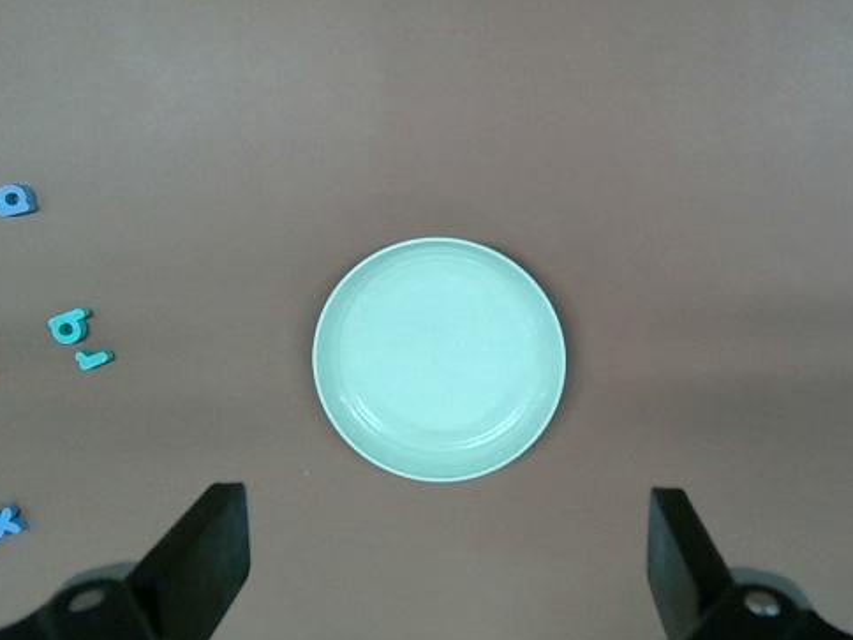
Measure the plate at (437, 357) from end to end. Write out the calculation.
Actual span ~ 19.7 cm
Opposite edges: (314, 359), (564, 359)
Span in pixels = 564 - 314 = 250 px
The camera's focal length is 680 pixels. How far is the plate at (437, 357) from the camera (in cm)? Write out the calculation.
Distance = focal length * actual span / span in pixels = 680 * 19.7 / 250 = 53.6 cm
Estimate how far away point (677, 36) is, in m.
0.52
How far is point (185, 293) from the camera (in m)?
0.56
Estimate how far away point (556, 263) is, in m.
0.55
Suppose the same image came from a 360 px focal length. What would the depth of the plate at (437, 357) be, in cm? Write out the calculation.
Distance = focal length * actual span / span in pixels = 360 * 19.7 / 250 = 28.4 cm
